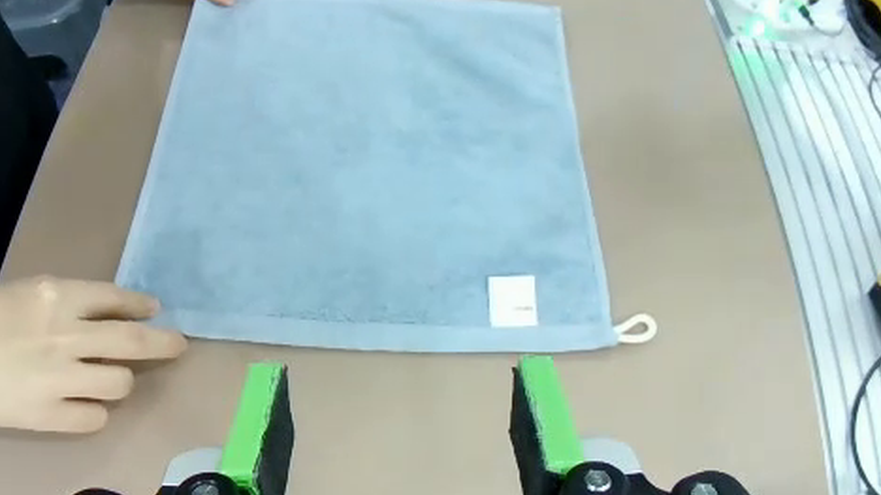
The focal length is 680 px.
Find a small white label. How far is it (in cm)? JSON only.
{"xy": [512, 294], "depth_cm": 45.4}
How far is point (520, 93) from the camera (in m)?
0.553
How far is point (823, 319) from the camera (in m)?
0.603
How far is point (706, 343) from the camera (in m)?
0.436
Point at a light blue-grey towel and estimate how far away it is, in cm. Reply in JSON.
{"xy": [368, 159], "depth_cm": 51.1}
